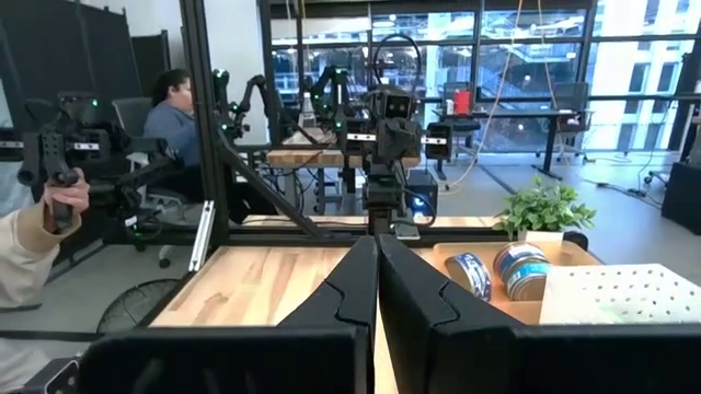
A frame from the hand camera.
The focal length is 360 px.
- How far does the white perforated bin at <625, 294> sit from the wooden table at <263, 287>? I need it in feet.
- Approximately 1.8 feet
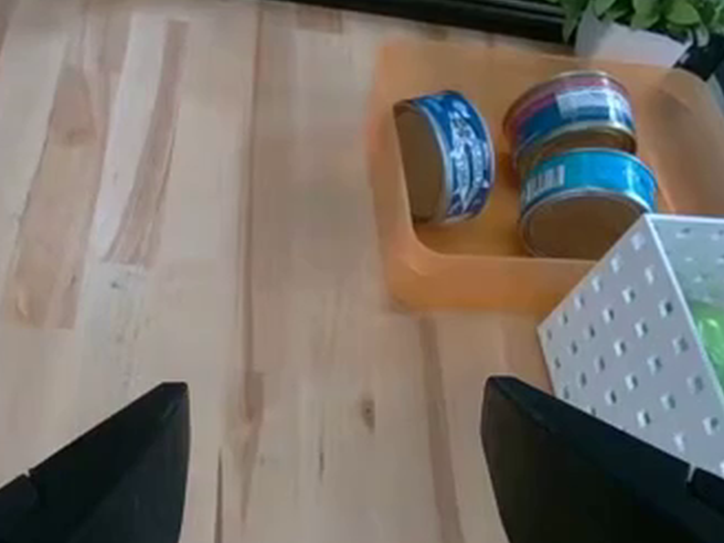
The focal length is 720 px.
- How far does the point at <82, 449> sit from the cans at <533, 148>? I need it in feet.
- Approximately 1.5 feet
